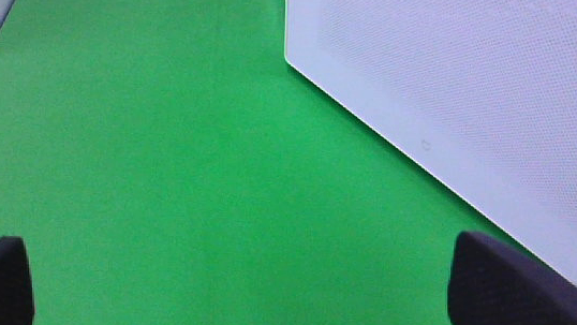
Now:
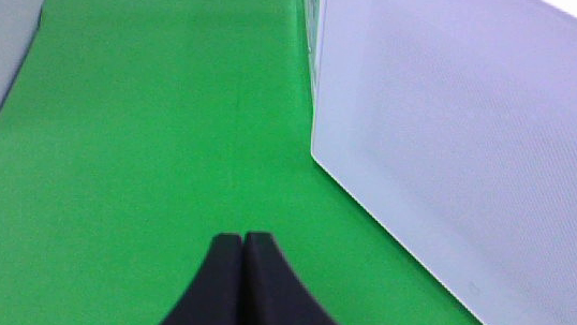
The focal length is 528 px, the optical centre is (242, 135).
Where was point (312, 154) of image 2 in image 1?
[286, 59]
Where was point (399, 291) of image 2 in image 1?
[361, 161]
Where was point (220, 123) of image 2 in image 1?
[201, 41]
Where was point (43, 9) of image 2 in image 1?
out of view
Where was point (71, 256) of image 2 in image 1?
[68, 147]
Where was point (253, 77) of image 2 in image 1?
[232, 4]
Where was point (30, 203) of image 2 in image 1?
[28, 108]
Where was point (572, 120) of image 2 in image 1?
out of view
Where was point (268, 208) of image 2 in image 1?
[246, 105]
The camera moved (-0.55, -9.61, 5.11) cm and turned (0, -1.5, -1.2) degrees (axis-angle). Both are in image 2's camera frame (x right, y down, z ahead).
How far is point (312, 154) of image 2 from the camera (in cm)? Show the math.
Match in image 1: (286, 59)
Lens distortion: small
Without the rotation = (286, 59) rotated by (0, 1.5, 1.2) degrees = (302, 60)
Disparity in y = 60 - 154 = -94 px
Pixels from centre = 60 - 135 = -75 px
Depth = (focal length × move down - pixels from centre × move ahead) / disparity = (528 × (-9.61) - (-75) × 5.11) / (-94) = (-5074.08 - (-383.25)) / (-94) = -4690.83 / (-94) = 49.9 cm
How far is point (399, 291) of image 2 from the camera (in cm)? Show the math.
Match in image 1: (361, 161)
Lens distortion: small
Without the rotation = (361, 161) rotated by (0, 1.5, 1.2) degrees = (375, 164)
Disparity in y = 164 - 291 = -127 px
Pixels from centre = 164 - 135 = 29 px
Depth = (focal length × move down - pixels from centre × move ahead) / disparity = (528 × (-9.61) - 29 × 5.11) / (-127) = (-5074.08 - 148.19) / (-127) = -5222.27 / (-127) = 41.1 cm
